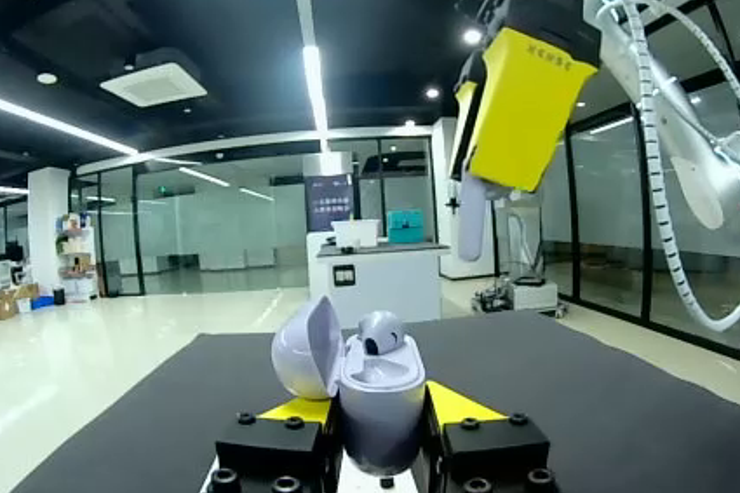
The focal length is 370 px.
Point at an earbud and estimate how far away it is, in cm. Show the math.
Location: (378, 330)
Edges: (371, 312), (391, 351)
Size in the image = sqrt((391 - 371)^2 + (351 - 312)^2) = 44 px
Real size ≈ 1.4 cm
Distance = focal length * real size / size in the image = 370 * 1.4 / 44 = 11.8 cm
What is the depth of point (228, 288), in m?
4.679
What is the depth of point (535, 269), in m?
3.154
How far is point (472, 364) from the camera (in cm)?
46.3
